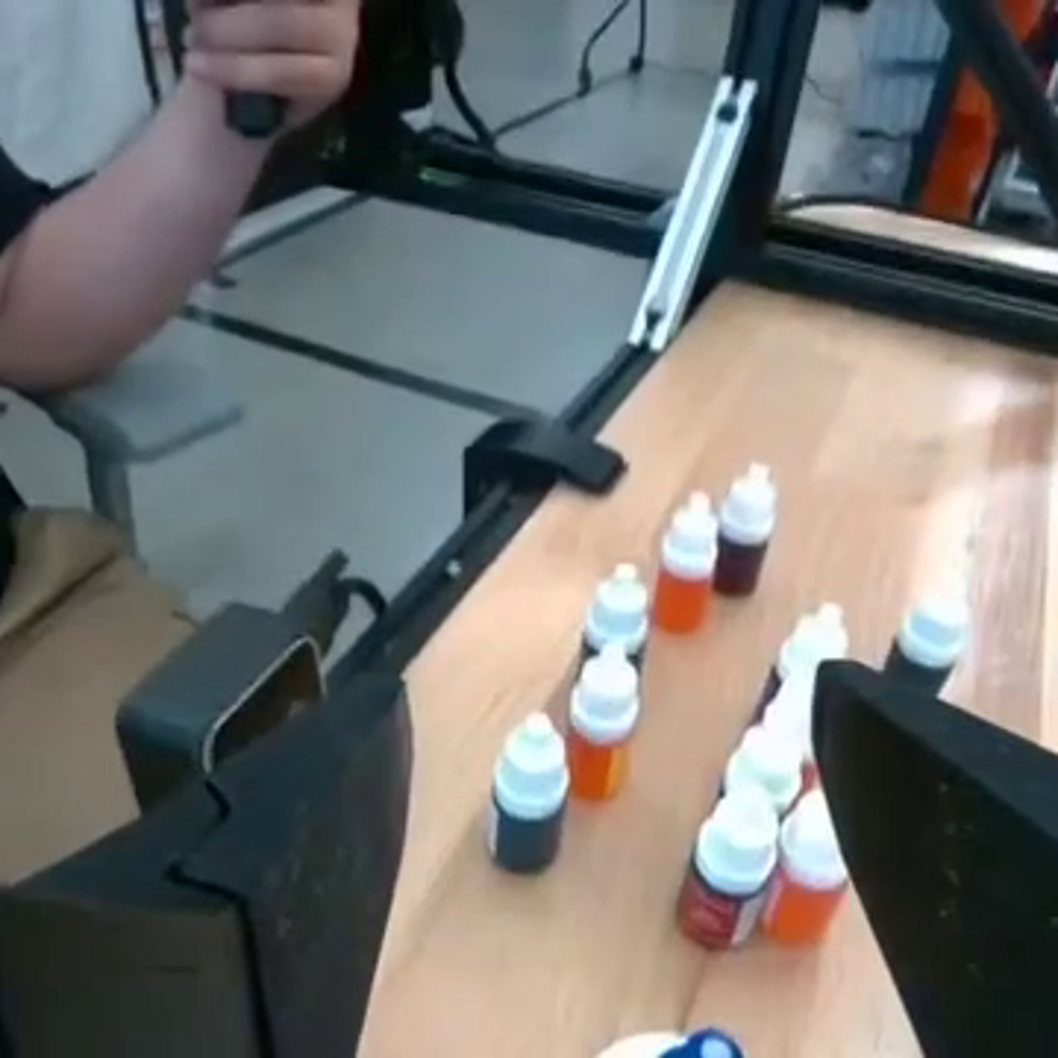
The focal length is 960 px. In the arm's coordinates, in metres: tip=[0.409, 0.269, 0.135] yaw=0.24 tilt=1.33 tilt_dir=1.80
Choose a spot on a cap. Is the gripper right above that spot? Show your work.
Cap: pixel (809, 847)
Where the gripper would land: below the image
Gap right in the image ≈ 0.057 m
Gap up in the image ≈ 0.057 m
Image right, in the arm's axes = (cos(yaw), sin(yaw)) = (cos(0.24), sin(0.24)) = (0.971, 0.238)
Image up, in the arm's axes = (-sin(yaw), cos(yaw)) = (-0.238, 0.971)
Move = gap right * image right + gap up * image up = 0.057 * (0.971, 0.238) + 0.057 * (-0.238, 0.971) = (0.042, 0.069) m
Goal = tip + move = (0.409, 0.269) + (0.042, 0.069) = (0.451, 0.338) m
Length of the move = sqrt(0.042^2 + 0.069^2) = 0.081 m
Lined up (within 0.02 m)? 0.081 >= 0.02, so no
